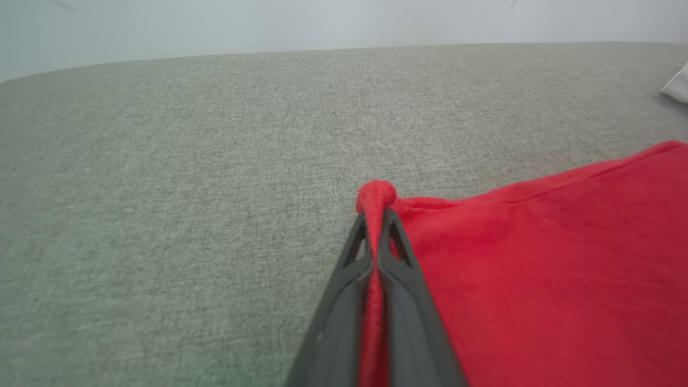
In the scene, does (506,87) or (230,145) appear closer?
(230,145)

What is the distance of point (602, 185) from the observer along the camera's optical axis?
0.435ft

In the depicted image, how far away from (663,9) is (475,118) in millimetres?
503

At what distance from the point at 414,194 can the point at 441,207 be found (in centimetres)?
1.4

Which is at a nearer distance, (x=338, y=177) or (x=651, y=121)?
(x=338, y=177)

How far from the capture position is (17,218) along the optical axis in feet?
0.453

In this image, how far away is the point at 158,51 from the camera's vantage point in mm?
385

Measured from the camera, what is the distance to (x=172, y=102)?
20.3cm

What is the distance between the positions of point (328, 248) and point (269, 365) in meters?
0.044

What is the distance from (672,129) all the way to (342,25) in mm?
337

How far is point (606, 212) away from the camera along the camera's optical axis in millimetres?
122

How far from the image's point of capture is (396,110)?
0.183 metres

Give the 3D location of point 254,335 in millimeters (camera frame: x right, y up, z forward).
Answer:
(-28, -45, 99)

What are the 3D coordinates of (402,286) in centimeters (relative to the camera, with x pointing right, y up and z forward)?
(1.4, -2.2, 7.2)

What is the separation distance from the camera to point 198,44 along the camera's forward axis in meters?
0.385

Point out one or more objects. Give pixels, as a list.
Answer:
- garment [606, 288]

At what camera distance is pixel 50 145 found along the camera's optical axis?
0.177 metres
